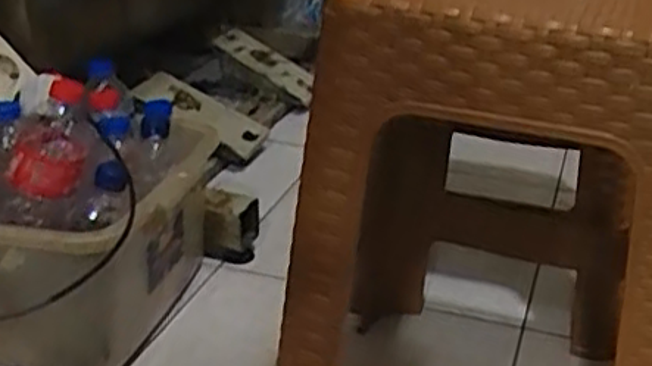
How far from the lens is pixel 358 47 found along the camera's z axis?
0.563m

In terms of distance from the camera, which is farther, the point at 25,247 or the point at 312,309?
the point at 25,247

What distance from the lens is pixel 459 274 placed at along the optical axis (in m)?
1.107

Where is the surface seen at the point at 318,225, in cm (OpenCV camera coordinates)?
(-0.5, 3.1, 62.3)

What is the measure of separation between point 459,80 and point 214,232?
2.121 ft

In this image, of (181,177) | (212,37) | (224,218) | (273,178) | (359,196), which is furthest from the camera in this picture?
(212,37)

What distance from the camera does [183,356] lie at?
0.942 metres

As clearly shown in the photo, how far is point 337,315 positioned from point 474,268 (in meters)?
0.468

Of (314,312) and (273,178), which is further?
(273,178)

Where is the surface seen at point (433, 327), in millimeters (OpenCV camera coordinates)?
(131, 175, 1038)

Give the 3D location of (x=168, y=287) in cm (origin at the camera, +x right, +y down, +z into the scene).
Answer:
(-18.8, 12.5, 104.5)

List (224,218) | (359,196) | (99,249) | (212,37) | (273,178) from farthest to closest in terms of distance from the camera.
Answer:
(212,37)
(273,178)
(224,218)
(99,249)
(359,196)

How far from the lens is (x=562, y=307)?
106.5 centimetres

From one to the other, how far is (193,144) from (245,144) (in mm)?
365

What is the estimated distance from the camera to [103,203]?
900 mm

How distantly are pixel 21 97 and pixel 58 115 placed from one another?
3.09 inches

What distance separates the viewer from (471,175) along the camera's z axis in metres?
1.464

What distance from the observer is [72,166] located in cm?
88.6

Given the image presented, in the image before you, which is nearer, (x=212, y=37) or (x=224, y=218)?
(x=224, y=218)

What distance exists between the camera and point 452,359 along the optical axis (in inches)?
38.69

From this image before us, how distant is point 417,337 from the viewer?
1.033 metres

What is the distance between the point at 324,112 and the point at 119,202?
0.370 m

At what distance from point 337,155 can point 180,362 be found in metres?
0.437
